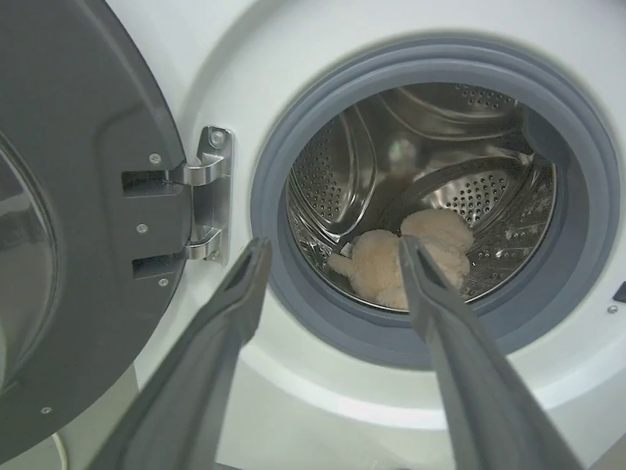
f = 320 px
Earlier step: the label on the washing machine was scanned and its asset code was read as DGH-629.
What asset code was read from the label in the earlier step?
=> DGH-629
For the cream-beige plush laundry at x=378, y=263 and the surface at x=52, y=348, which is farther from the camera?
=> The cream-beige plush laundry at x=378, y=263.
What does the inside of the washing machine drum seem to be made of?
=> Shiny perforated metal
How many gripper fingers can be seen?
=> There are two gripper fingers.
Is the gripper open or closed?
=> The gripper is open.
